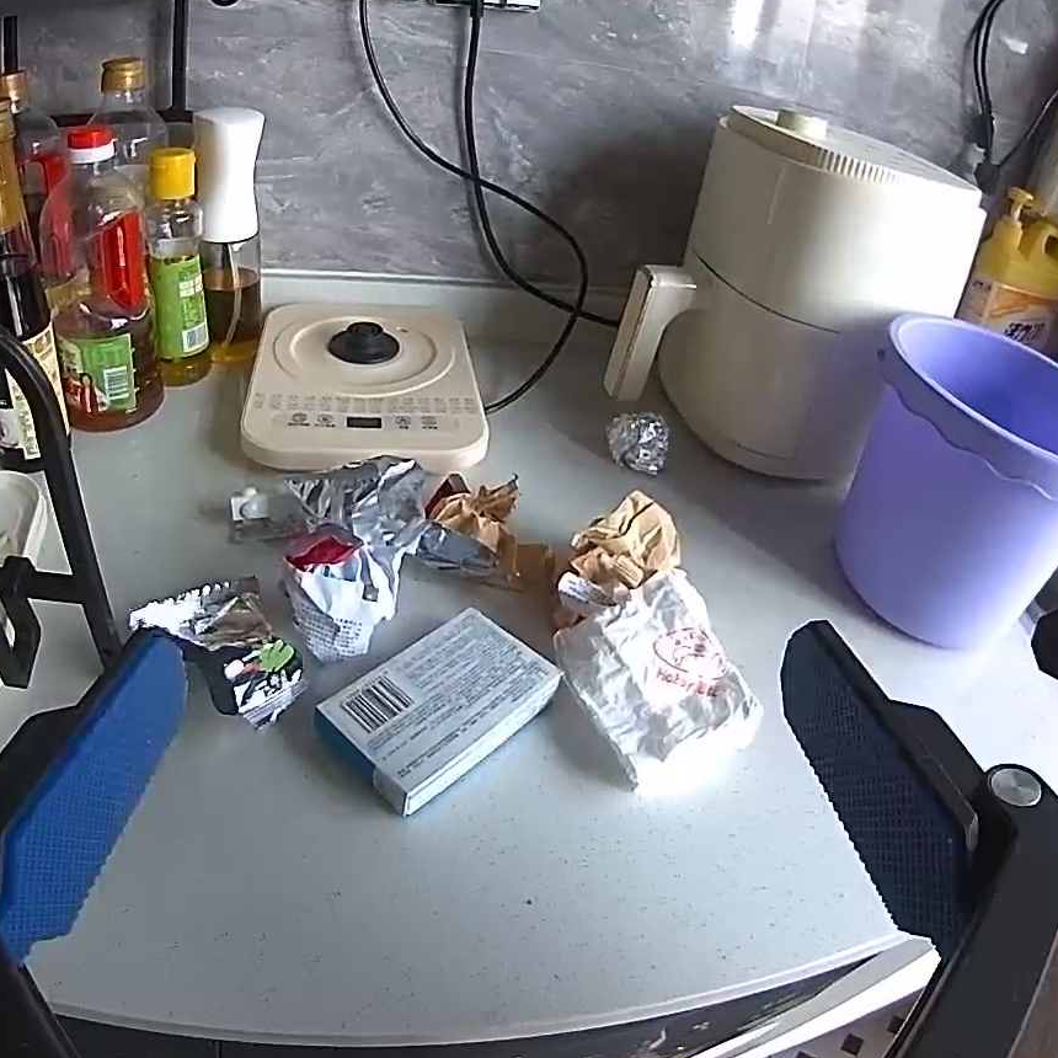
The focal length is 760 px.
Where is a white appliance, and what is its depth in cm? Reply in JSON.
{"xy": [346, 385], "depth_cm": 55.0}
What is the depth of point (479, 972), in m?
0.24
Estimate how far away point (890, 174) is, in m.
0.42
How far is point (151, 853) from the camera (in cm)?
26.4
